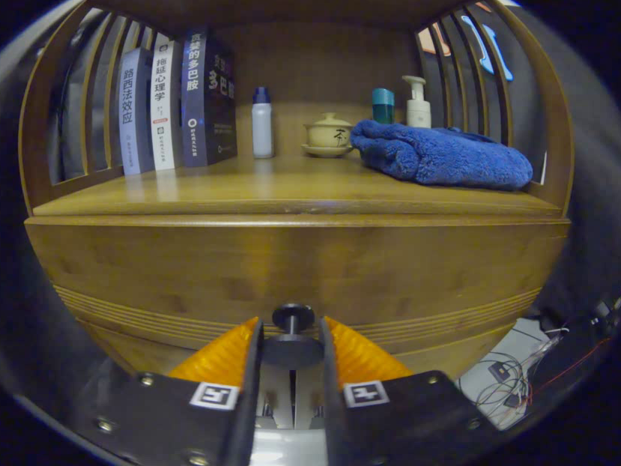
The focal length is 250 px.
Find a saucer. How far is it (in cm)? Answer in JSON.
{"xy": [323, 151], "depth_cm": 35.5}
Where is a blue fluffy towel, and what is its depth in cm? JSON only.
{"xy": [423, 155], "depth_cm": 16.5}
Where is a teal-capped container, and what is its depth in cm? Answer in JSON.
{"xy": [383, 97], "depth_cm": 33.1}
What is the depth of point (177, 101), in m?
0.29
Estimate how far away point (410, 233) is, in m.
0.13
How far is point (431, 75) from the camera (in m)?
0.33
